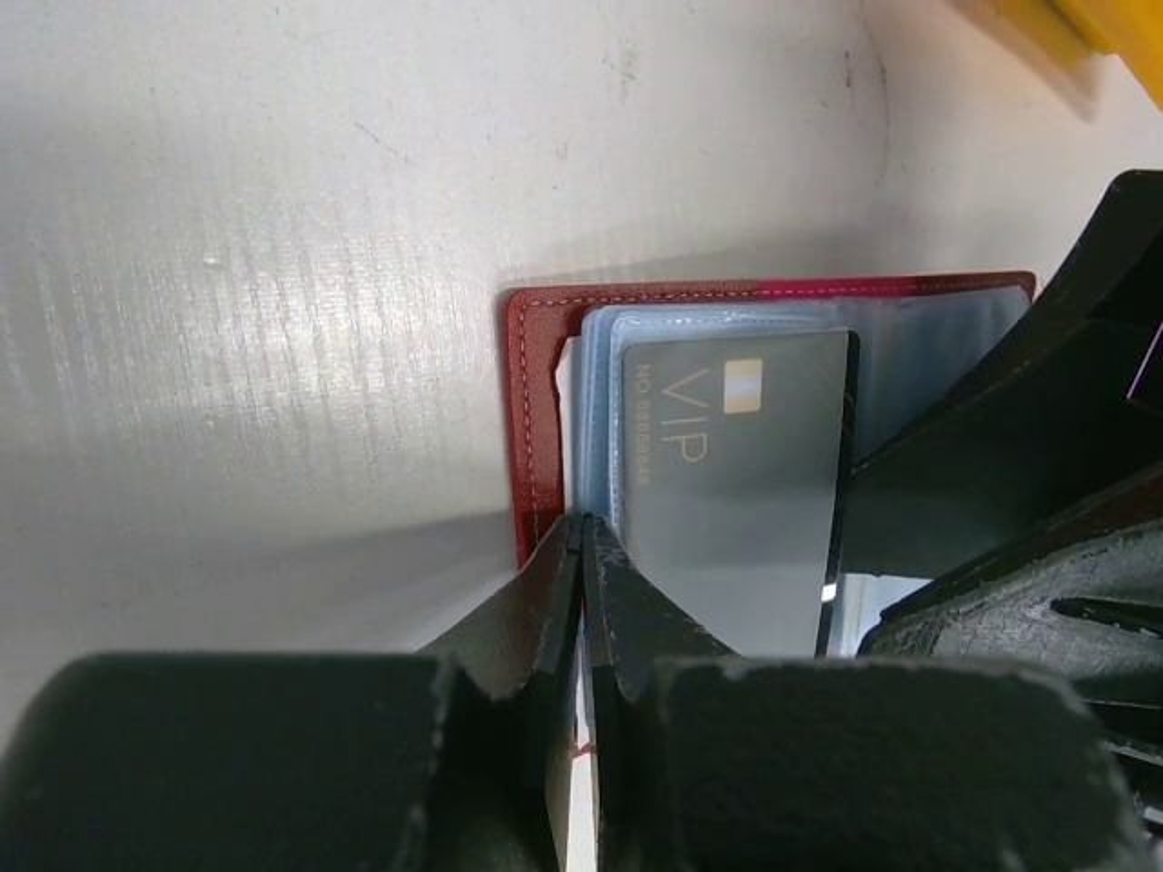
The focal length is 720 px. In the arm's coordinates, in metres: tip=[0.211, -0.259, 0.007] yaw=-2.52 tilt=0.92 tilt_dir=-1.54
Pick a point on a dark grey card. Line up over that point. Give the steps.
Dark grey card: at (736, 426)
Spot straight below the gripper: (569, 525)
Error right in the image ≈ 0.030 m
Error up in the image ≈ 0.021 m
Image right, in the arm's axes = (cos(yaw), sin(yaw)) = (cos(-2.52), sin(-2.52)) = (-0.813, -0.582)
Image up, in the arm's axes = (-sin(yaw), cos(yaw)) = (0.582, -0.813)
Move = error right × image right + error up × image up = 0.030 × (-0.813, -0.582) + 0.021 × (0.582, -0.813) = (-0.012, -0.035) m
New position = tip + move = (0.211, -0.259) + (-0.012, -0.035) = (0.199, -0.294) m
Length of the move = √((-0.012)² + (-0.035)²) = 0.037 m
Lined up already (within 0.02 m)? 0.037 ≥ 0.02, so no
